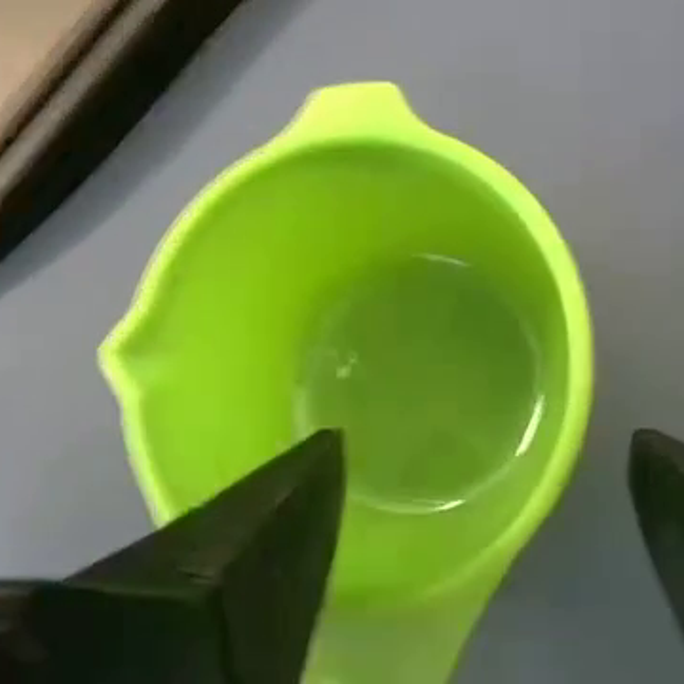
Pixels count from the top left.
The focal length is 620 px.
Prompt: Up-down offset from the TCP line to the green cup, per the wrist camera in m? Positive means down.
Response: -0.014

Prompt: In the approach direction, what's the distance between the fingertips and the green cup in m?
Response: 0.046

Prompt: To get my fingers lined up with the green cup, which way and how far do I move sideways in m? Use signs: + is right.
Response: -0.028

